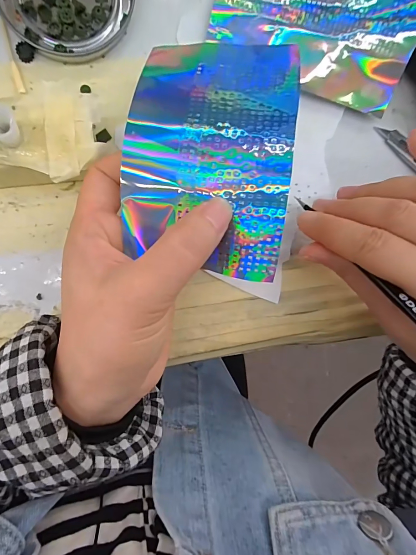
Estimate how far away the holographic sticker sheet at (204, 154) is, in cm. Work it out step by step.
Opposite edges: (214, 43), (214, 272)
Physical size ~ 10.5 cm
Apparent size = 272 - 43 = 229 px
Focal length ~ 310 px
Depth = focal length * physical size / apparent size = 310 * 10.5 / 229 = 14.2 cm
